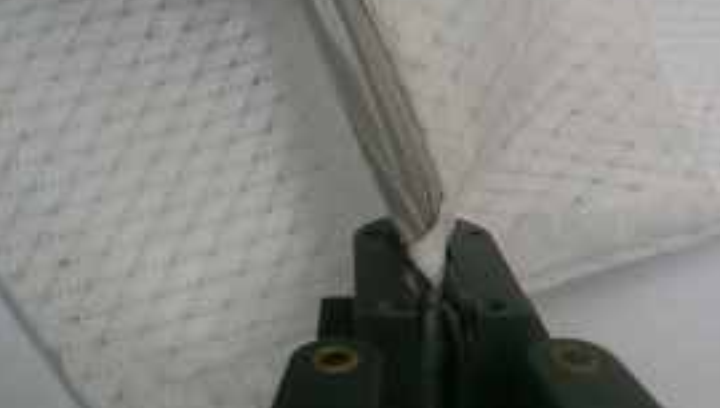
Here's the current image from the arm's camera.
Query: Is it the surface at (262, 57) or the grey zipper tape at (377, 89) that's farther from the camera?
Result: surface at (262, 57)
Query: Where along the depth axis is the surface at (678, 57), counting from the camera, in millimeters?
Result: 165
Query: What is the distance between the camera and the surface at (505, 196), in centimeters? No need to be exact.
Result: 13
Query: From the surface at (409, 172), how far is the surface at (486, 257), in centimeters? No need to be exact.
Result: 2
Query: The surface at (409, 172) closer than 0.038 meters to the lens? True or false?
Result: false
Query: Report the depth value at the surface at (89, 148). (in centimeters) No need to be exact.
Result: 14
